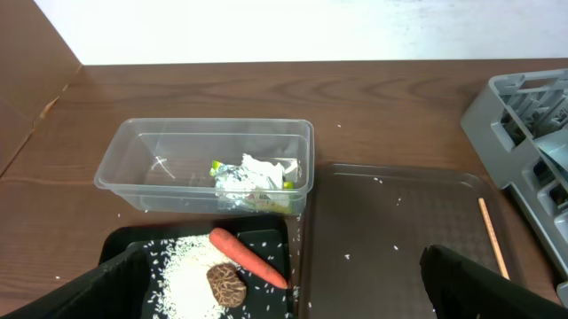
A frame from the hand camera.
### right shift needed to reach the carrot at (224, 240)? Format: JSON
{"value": false}

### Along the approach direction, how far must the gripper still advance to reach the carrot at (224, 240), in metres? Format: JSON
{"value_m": 0.26}

